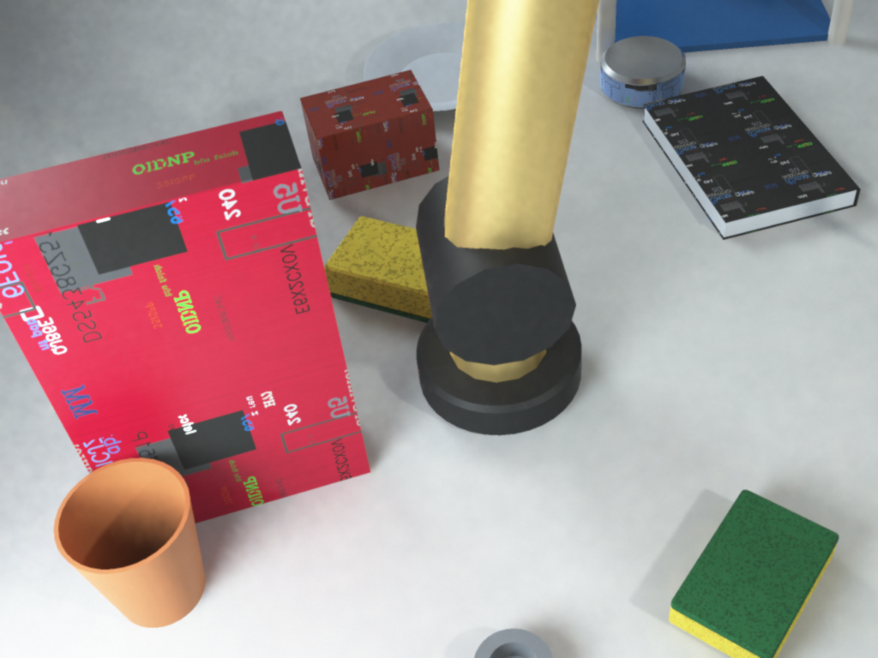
**Question:** Say the depth of the book @ x=748, y=158.
[A] 517 millimetres [B] 1002 millimetres [C] 1944 millimetres [D] 3771 millimetres
**Answer:** [B]

**Question:** Measure how far the sponge @ x=753, y=578 and the box @ x=371, y=134 are from each other.
[A] 914 millimetres [B] 527 millimetres
**Answer:** [B]

**Question:** From the camera's point of view, which is nearer: the can @ x=642, y=70 or pixel x=277, y=117?
[A] pixel x=277, y=117 [B] the can @ x=642, y=70
**Answer:** [A]

**Question:** Which is farther out, pixel x=243, y=597 or the box @ x=371, y=134?
[A] pixel x=243, y=597 [B] the box @ x=371, y=134
**Answer:** [B]

